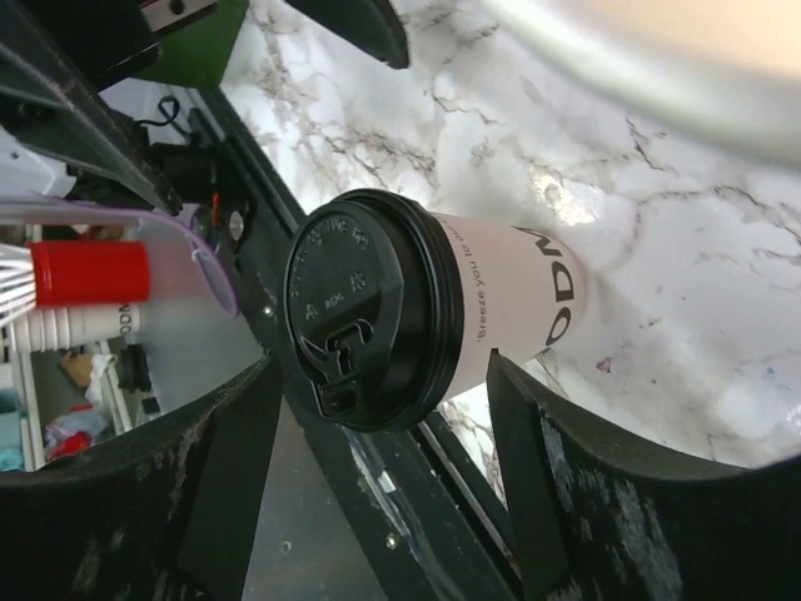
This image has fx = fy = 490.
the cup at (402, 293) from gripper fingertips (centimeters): 2
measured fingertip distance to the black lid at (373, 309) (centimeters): 2
